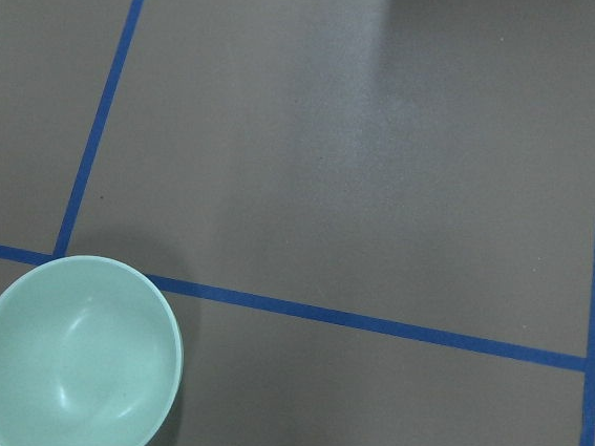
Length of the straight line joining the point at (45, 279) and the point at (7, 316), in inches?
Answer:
1.3 inches
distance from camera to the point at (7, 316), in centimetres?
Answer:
31.9 centimetres
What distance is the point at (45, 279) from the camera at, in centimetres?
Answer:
32.2 centimetres
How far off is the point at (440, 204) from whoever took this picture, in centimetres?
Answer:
36.8 centimetres
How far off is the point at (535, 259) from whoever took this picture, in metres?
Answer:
0.356 metres
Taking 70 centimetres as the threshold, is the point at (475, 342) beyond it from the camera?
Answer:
no
